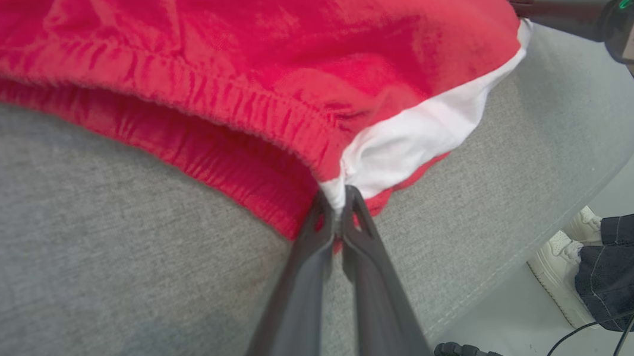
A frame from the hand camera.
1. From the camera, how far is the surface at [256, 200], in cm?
10.3 centimeters.
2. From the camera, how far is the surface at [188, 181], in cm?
9.9 centimeters.
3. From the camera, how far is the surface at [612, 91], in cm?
29.8 centimeters.
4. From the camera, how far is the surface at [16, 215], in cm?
7.9 centimeters.
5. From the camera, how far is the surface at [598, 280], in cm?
55.0 centimeters.
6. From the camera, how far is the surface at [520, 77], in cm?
21.4 centimeters.
